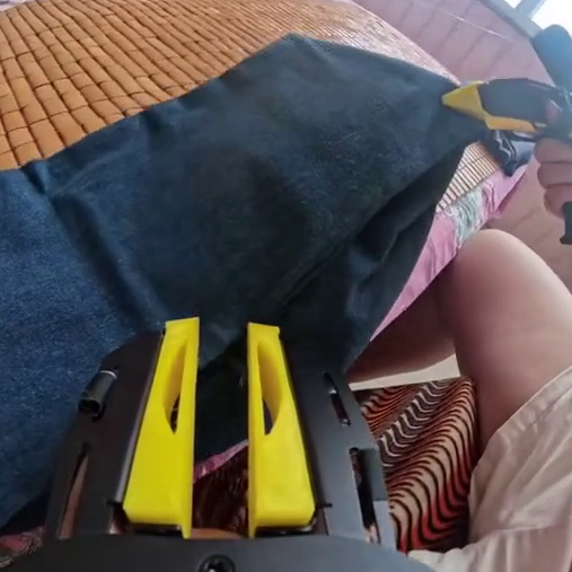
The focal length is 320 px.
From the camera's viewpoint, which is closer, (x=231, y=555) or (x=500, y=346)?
(x=231, y=555)

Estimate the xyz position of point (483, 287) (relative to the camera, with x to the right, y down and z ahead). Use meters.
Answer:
(0.328, -0.005, 0.479)

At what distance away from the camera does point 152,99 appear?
0.380 m

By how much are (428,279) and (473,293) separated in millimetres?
90

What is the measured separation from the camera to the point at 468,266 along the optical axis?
0.524m

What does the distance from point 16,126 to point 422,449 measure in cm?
64.1

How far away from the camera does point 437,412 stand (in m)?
0.380

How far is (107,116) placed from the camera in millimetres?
333

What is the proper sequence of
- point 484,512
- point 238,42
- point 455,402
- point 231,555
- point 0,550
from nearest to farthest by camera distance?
point 231,555 → point 0,550 → point 484,512 → point 455,402 → point 238,42

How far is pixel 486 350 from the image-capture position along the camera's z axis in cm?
41.4

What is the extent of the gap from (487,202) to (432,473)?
651 millimetres

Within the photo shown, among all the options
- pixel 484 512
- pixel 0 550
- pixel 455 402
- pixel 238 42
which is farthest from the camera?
pixel 238 42

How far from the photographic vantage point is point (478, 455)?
0.337 m

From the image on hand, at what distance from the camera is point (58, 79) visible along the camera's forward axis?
34.3cm

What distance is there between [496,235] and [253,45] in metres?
0.611

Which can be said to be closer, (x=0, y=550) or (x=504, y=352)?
(x=0, y=550)

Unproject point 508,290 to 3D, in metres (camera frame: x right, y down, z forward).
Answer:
(0.352, -0.001, 0.442)

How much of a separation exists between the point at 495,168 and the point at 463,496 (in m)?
0.822

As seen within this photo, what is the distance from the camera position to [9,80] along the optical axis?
0.308m

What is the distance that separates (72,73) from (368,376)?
2.971ft

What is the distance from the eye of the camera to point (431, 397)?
423 millimetres

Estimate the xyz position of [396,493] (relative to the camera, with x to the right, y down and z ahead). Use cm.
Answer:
(12.8, 21.5, 28.6)
